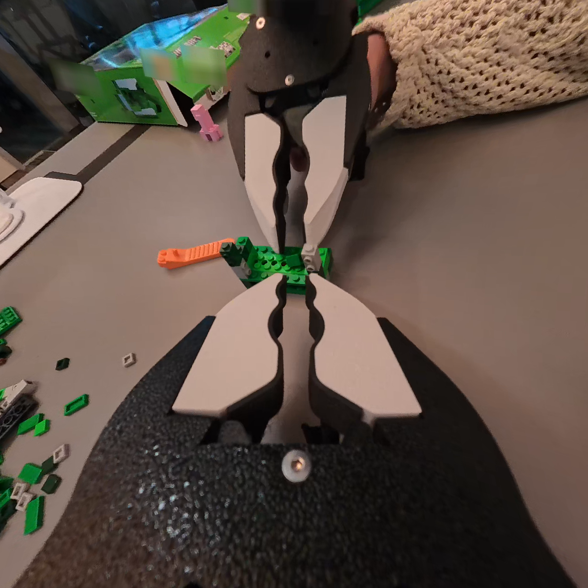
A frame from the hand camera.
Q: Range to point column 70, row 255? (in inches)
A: approx. 11.1 inches
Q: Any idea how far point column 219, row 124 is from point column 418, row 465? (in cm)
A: approx. 44.4 centimeters
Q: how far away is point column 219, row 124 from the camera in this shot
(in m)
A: approx. 0.363 meters
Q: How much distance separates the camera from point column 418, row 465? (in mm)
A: approx. 50 millimeters
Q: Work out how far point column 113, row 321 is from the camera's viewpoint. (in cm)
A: approx. 21.4 centimeters
